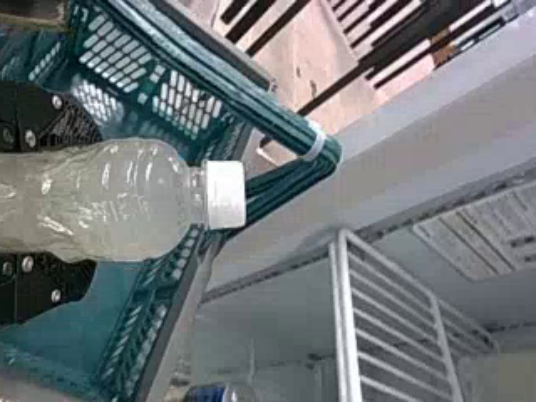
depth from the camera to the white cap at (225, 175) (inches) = 6.4
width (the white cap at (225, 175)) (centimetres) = 1.7
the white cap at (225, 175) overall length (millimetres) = 30
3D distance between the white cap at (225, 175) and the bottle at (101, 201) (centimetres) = 5.4
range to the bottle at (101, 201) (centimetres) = 14.3
